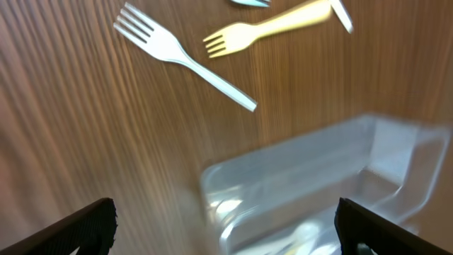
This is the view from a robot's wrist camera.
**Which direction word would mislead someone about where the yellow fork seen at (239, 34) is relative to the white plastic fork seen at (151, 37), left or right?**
left

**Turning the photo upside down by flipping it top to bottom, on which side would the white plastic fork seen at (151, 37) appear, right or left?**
left

